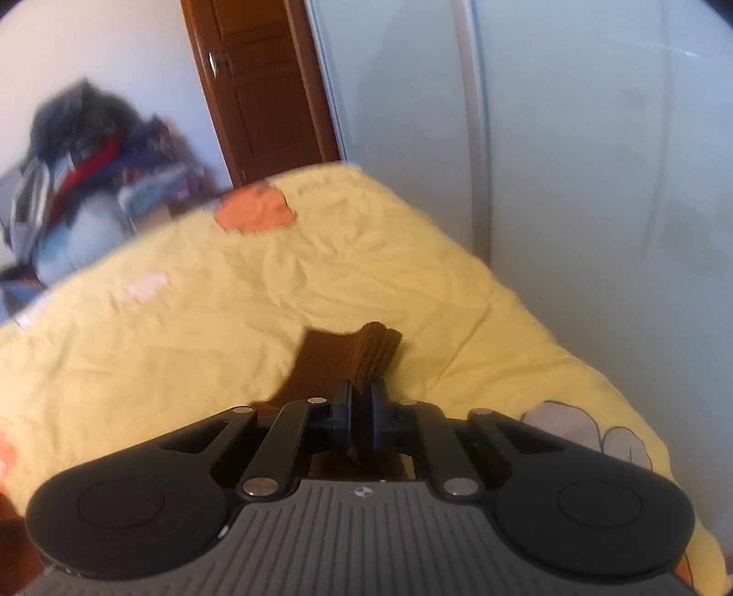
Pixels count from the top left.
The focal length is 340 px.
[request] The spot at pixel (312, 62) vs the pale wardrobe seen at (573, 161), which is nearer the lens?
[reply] the pale wardrobe seen at (573, 161)
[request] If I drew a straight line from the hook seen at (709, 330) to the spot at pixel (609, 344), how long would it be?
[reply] I can't find the hook in this picture.
